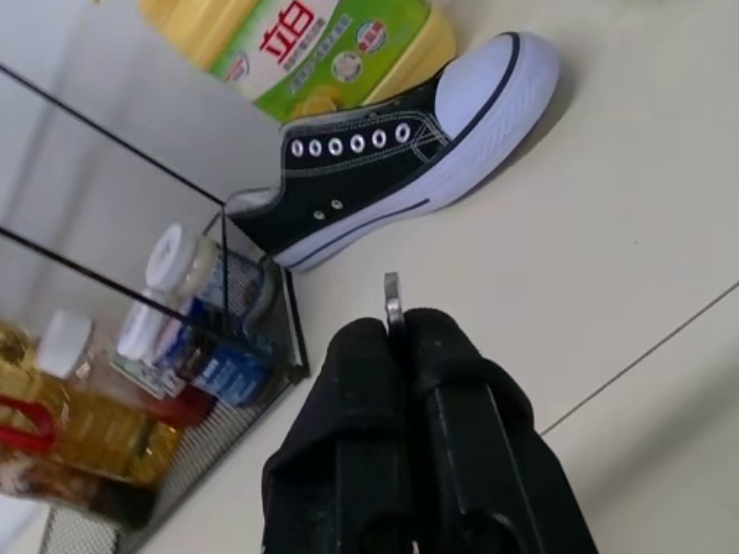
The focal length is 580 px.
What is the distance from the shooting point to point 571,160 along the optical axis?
0.30 metres

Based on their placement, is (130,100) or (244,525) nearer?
(244,525)

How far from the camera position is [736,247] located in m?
0.21

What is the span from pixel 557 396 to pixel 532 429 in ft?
0.59

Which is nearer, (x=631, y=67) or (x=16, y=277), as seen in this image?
(x=631, y=67)

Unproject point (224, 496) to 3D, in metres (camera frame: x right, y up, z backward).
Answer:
(-0.104, -0.157, -0.405)

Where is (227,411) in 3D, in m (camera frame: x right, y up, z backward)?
(-0.116, -0.110, -0.463)

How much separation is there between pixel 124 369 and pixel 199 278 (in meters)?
0.09

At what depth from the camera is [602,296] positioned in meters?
0.24

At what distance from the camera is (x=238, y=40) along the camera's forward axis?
396mm

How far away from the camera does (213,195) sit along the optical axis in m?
0.55

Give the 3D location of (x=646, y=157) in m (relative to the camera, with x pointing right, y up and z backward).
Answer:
(0.122, 0.053, -0.263)

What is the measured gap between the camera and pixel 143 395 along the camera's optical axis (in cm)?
45.8

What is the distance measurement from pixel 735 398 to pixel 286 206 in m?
0.30

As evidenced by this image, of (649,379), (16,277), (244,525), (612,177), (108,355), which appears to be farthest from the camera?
(16,277)

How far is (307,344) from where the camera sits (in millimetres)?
415

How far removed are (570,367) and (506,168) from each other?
0.455ft

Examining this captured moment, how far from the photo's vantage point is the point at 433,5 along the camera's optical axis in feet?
1.38

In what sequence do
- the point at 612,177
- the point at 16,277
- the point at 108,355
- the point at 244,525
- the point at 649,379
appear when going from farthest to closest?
the point at 16,277, the point at 108,355, the point at 244,525, the point at 612,177, the point at 649,379

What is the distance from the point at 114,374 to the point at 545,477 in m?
0.44

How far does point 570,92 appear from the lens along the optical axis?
12.76 inches

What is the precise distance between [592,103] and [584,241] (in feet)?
0.29

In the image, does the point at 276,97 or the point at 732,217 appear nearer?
the point at 732,217
